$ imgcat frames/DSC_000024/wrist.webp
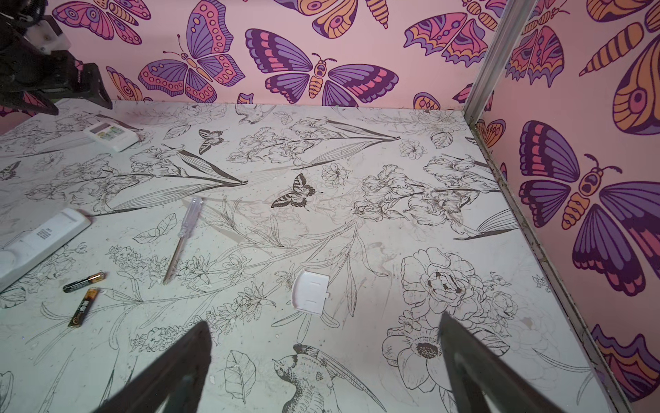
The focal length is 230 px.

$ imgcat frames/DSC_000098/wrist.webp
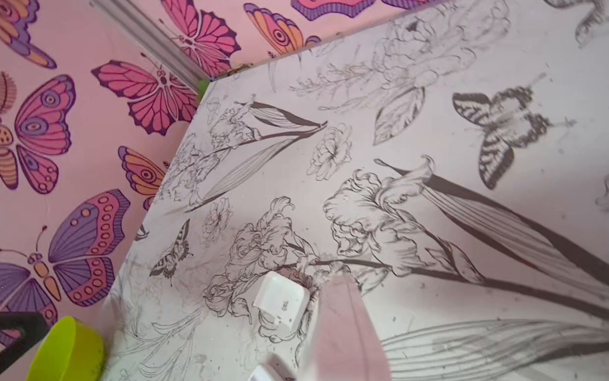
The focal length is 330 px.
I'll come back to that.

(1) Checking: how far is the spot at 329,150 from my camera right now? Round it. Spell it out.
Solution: Fourteen inches
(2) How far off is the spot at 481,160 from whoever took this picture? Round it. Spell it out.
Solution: Ten inches
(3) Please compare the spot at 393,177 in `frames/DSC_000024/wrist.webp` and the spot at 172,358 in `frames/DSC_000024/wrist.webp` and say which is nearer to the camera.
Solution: The spot at 172,358 in `frames/DSC_000024/wrist.webp`
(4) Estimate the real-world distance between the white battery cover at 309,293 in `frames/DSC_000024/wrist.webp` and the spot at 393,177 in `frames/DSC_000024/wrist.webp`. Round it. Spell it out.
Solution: Ten inches
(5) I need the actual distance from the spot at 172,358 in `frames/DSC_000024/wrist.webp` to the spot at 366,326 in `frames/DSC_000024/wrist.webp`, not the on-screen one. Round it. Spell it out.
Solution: Ten inches
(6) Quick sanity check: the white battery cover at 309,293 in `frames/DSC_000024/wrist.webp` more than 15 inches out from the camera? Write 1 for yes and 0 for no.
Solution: 0
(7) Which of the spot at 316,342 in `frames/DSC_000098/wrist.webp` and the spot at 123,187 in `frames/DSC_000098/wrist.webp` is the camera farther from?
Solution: The spot at 123,187 in `frames/DSC_000098/wrist.webp`
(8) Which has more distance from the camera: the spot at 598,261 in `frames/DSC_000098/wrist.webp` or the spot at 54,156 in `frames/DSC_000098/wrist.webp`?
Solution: The spot at 54,156 in `frames/DSC_000098/wrist.webp`
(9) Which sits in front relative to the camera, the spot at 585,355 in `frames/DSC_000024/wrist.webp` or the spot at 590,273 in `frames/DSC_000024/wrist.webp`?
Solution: The spot at 585,355 in `frames/DSC_000024/wrist.webp`
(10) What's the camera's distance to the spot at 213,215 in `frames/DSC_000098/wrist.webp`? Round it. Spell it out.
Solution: Eighteen inches
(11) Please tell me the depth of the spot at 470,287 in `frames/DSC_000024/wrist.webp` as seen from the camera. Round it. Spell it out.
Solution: Twelve inches
